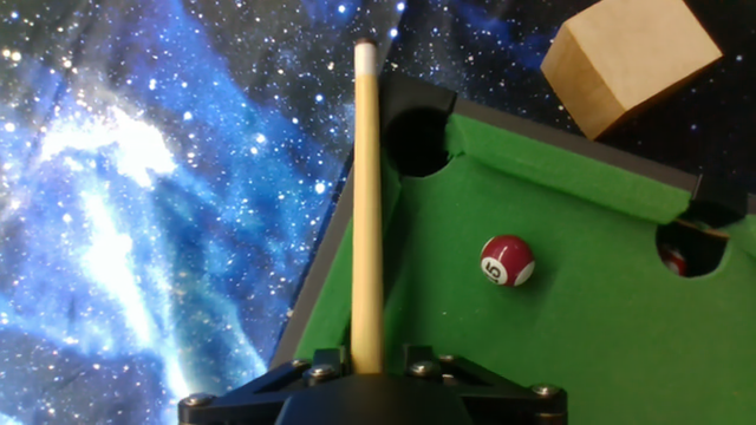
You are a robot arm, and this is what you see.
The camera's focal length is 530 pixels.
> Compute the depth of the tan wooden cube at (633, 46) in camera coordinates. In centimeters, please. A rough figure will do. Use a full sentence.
From the lens, the tan wooden cube at (633, 46) is about 27 centimeters away.
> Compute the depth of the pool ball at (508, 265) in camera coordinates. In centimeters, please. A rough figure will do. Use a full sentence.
From the lens, the pool ball at (508, 265) is about 25 centimeters away.
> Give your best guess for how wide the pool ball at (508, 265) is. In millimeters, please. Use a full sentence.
The width across the pool ball at (508, 265) works out to 24 millimeters.
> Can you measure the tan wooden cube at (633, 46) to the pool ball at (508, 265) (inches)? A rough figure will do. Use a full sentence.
Taking depth into account, the tan wooden cube at (633, 46) and the pool ball at (508, 265) are 5 inches apart.
